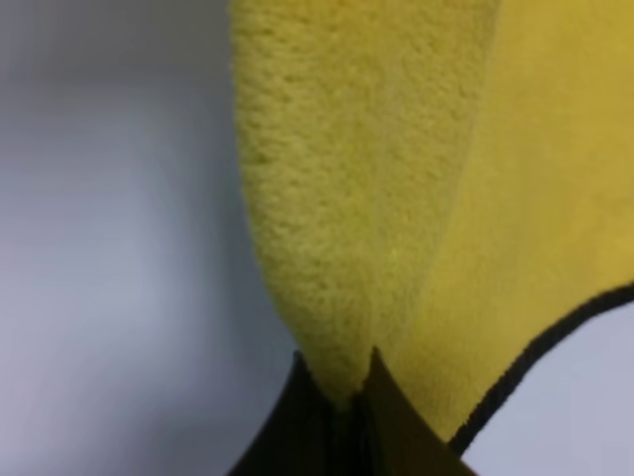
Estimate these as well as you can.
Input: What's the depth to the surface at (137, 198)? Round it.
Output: 19 cm
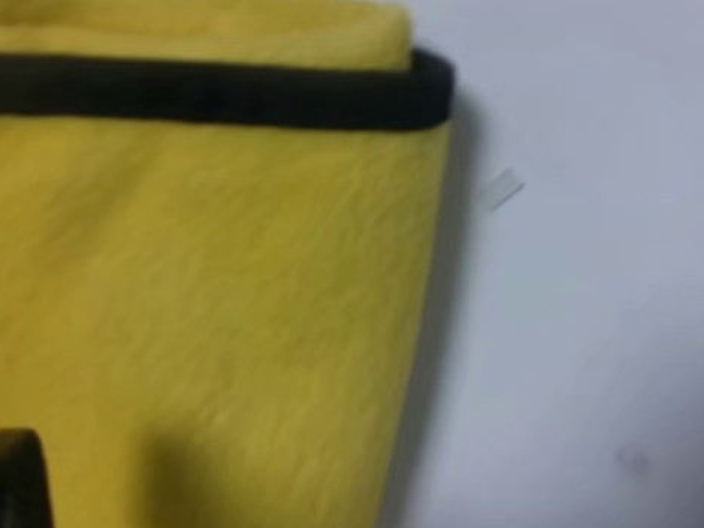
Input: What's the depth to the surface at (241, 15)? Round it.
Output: 17 cm
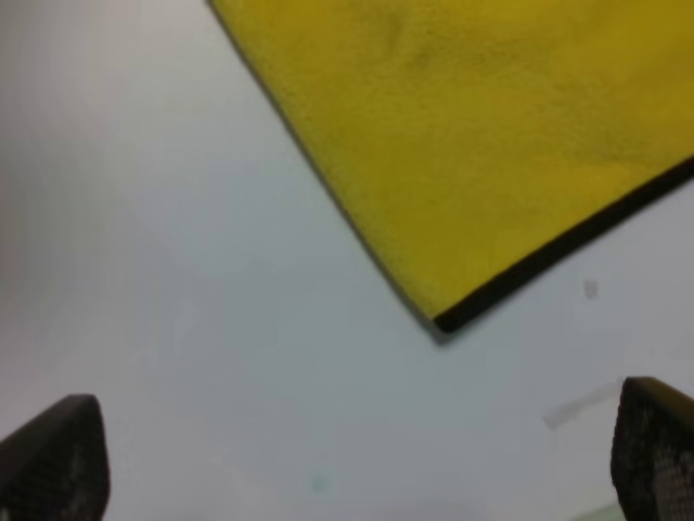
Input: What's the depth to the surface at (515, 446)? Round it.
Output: 31 cm
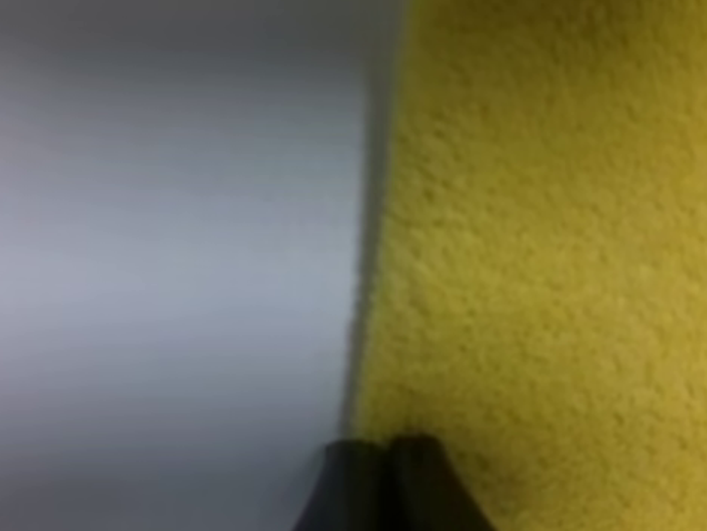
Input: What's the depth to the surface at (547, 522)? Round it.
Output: 12 cm
